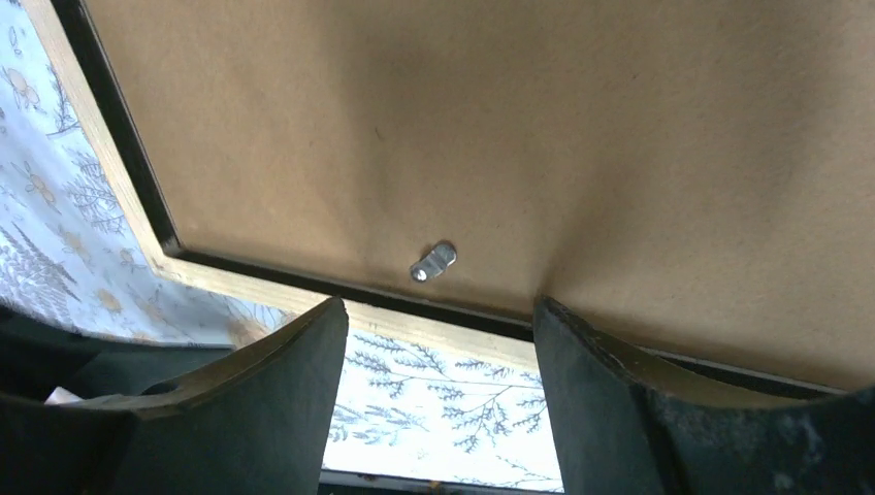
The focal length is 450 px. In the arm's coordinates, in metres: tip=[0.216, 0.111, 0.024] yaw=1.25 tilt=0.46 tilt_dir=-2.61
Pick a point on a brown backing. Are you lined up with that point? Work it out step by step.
Brown backing: at (621, 141)
Spot straight below the gripper: (451, 287)
Gap right in the image ≈ 0.046 m
Gap up in the image ≈ 0.058 m
Image right, in the arm's axes = (cos(yaw), sin(yaw)) = (cos(1.25), sin(1.25)) = (0.315, 0.949)
Image up, in the arm's axes = (-sin(yaw), cos(yaw)) = (-0.949, 0.315)
Move = gap right × image right + gap up × image up = 0.046 × (0.315, 0.949) + 0.058 × (-0.949, 0.315) = (-0.041, 0.062) m
Target = tip + move = (0.216, 0.111) + (-0.041, 0.062) = (0.175, 0.173) m
Distance to move = √((-0.041)² + 0.062²) = 0.074 m
Lined up (within 0.02 m)? 0.074 ≥ 0.02, so no
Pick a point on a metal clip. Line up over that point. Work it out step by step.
Metal clip: at (432, 265)
Spot straight below the gripper: (451, 287)
Gap right in the image ≈ -0.007 m
Gap up in the image ≈ 0.007 m
Image right, in the arm's axes = (cos(yaw), sin(yaw)) = (cos(1.25), sin(1.25)) = (0.315, 0.949)
Image up, in the arm's axes = (-sin(yaw), cos(yaw)) = (-0.949, 0.315)
Move = gap right × image right + gap up × image up = -0.007 × (0.315, 0.949) + 0.007 × (-0.949, 0.315) = (-0.009, -0.004) m
Target = tip + move = (0.216, 0.111) + (-0.009, -0.004) = (0.207, 0.107) m
Distance to move = √((-0.009)² + (-0.004)²) = 0.010 m
Lined up already (within 0.02 m)? 0.010 < 0.02, so yes
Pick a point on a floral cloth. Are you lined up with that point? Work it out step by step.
Floral cloth: at (442, 420)
Spot straight below the gripper: (451, 287)
Gap right in the image ≈ -0.009 m
Gap up in the image ≈ -0.095 m
Image right, in the arm's axes = (cos(yaw), sin(yaw)) = (cos(1.25), sin(1.25)) = (0.315, 0.949)
Image up, in the arm's axes = (-sin(yaw), cos(yaw)) = (-0.949, 0.315)
Move = gap right × image right + gap up × image up = -0.009 × (0.315, 0.949) + (-0.095) × (-0.949, 0.315) = (0.087, -0.038) m
Target = tip + move = (0.216, 0.111) + (0.087, -0.038) = (0.303, 0.073) m
Distance to move = √(0.087² + (-0.038)²) = 0.095 m
Lined up (within 0.02 m)? 0.095 ≥ 0.02, so no
